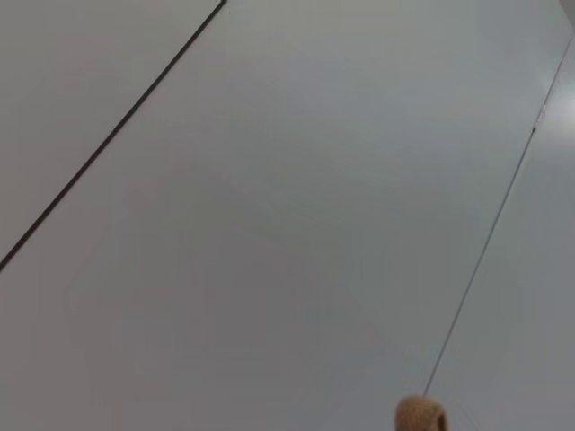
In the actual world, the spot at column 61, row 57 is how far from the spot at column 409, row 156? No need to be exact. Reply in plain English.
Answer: The 3D distance between the spot at column 61, row 57 and the spot at column 409, row 156 comes to 33 centimeters.
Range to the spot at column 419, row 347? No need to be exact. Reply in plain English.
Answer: The camera sees the spot at column 419, row 347 at a depth of 52 centimeters.
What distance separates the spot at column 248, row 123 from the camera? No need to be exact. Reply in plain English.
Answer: The distance from the camera to the spot at column 248, row 123 is 40 centimeters.
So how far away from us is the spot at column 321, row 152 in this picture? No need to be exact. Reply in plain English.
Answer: The z-distance from the camera to the spot at column 321, row 152 is 44 centimeters.
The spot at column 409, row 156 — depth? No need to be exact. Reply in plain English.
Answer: The z-distance from the camera to the spot at column 409, row 156 is 52 centimeters.
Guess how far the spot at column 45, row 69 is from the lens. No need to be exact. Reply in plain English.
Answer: In camera coordinates, the spot at column 45, row 69 has a depth of 31 centimeters.
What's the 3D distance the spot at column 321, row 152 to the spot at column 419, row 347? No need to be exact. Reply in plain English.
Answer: The straight-line distance between the spot at column 321, row 152 and the spot at column 419, row 347 is 22 centimeters.
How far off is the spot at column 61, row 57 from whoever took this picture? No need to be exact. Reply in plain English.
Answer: The camera sees the spot at column 61, row 57 at a depth of 31 centimeters.
